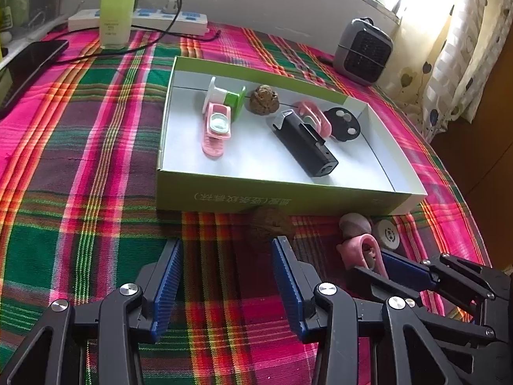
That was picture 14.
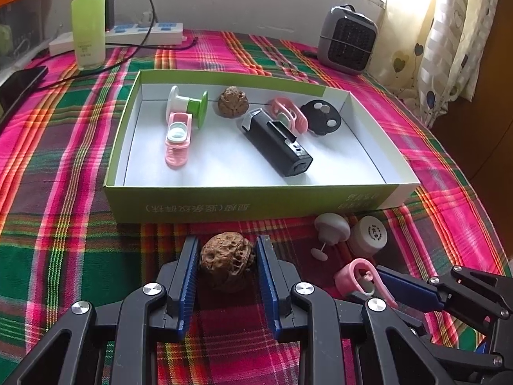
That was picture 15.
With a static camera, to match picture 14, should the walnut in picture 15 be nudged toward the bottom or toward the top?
Toward the top

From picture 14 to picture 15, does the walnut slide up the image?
No

